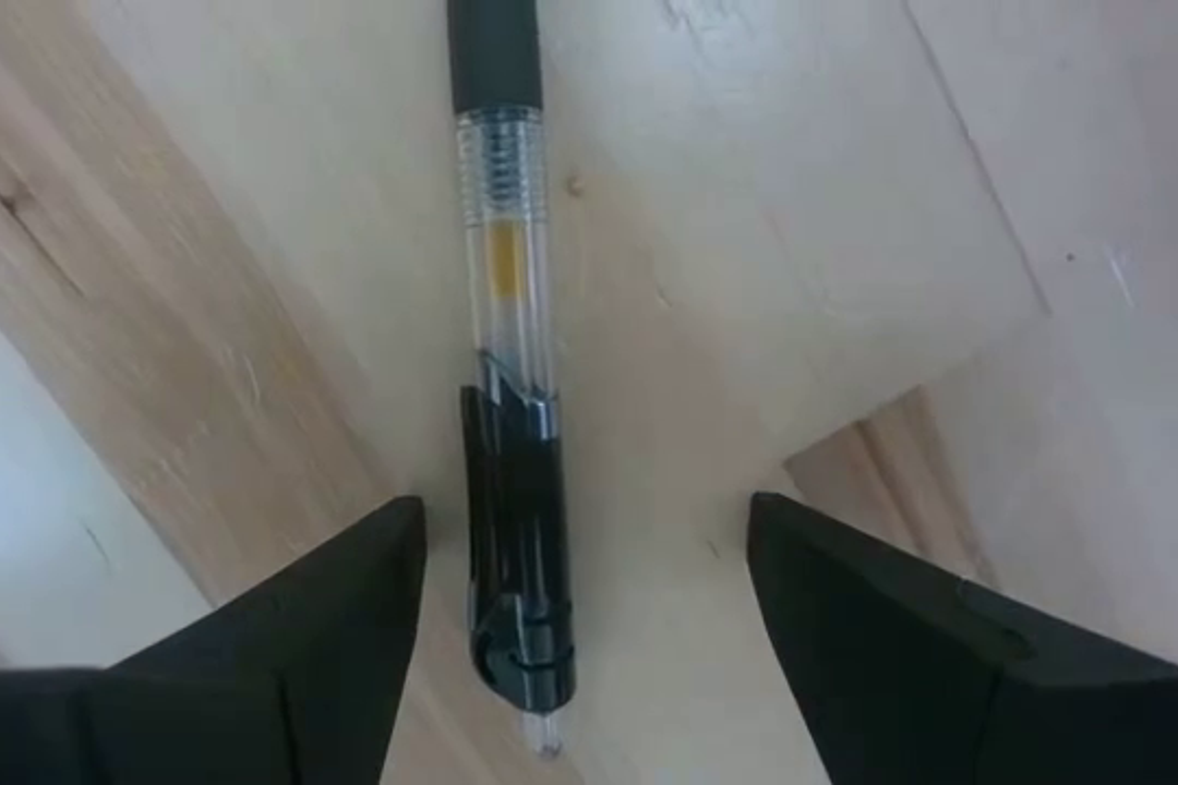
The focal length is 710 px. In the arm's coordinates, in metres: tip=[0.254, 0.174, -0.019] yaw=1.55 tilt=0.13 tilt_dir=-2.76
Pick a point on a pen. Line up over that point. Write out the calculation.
Pen: pixel (518, 602)
Going straight down, the gripper lands at: (585, 515)
Gap right in the picture ~ -0.010 m
Gap up in the picture ~ -0.009 m
Picture right, in the arm's axes = (cos(yaw), sin(yaw)) = (cos(1.55), sin(1.55)) = (0.021, 1.000)
Picture up, in the arm's axes = (-sin(yaw), cos(yaw)) = (-1.000, 0.021)
Move = gap right * picture right + gap up * picture up = -0.010 * (0.021, 1.000) + (-0.009) * (-1.000, 0.021) = (0.009, -0.010) m
Goal = tip + move = (0.254, 0.174) + (0.009, -0.010) = (0.263, 0.164) m
Distance to move = sqrt(0.009**2 + (-0.010)**2) = 0.013 m
Lined up before moving (within 0.02 m)? 0.013 < 0.02, so yes
